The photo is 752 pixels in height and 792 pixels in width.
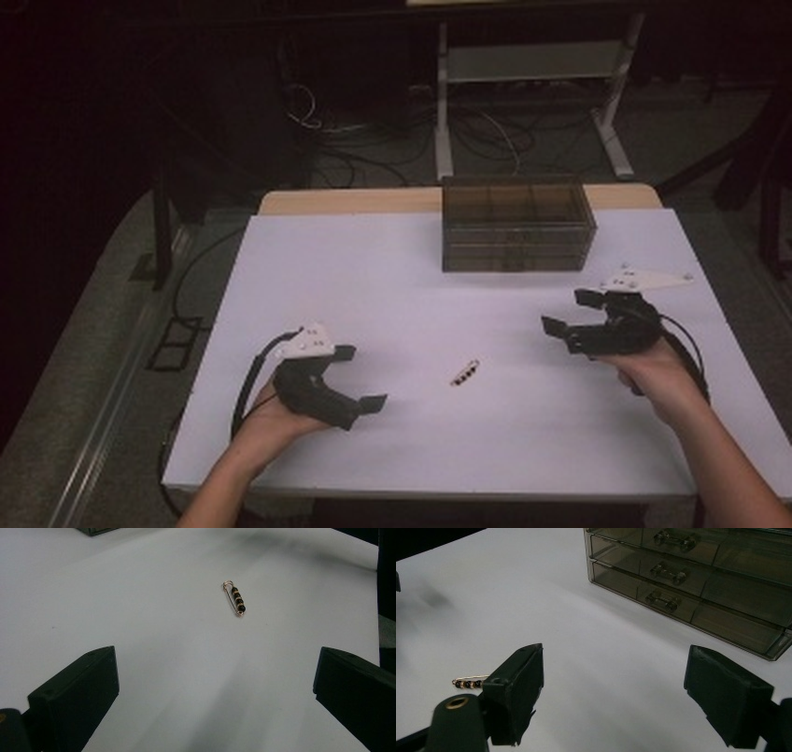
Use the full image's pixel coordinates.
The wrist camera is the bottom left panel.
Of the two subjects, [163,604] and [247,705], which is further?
[163,604]

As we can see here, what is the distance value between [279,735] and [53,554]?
0.278 m

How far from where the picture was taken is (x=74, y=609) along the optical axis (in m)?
0.178

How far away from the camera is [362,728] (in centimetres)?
6.9

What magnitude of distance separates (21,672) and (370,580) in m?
0.463

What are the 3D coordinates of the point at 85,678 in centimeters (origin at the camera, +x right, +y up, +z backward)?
(-3.6, -1.2, -6.5)

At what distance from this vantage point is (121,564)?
0.230 metres

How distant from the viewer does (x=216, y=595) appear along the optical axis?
22.7 cm

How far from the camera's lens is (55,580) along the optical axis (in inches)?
7.66

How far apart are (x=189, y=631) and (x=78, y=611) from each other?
0.099m

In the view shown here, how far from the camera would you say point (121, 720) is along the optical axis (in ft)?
0.424

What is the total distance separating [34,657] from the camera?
144 millimetres

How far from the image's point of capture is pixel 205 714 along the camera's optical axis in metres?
0.142

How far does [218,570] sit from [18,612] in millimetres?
209

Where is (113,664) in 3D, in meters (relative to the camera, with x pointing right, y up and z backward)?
(-0.035, -0.010, -0.083)

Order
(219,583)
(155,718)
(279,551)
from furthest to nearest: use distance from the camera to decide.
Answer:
(279,551)
(219,583)
(155,718)

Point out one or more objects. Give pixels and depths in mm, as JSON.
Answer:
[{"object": "pin", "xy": [236, 599], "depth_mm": 218}]

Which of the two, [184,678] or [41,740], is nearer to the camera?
[41,740]
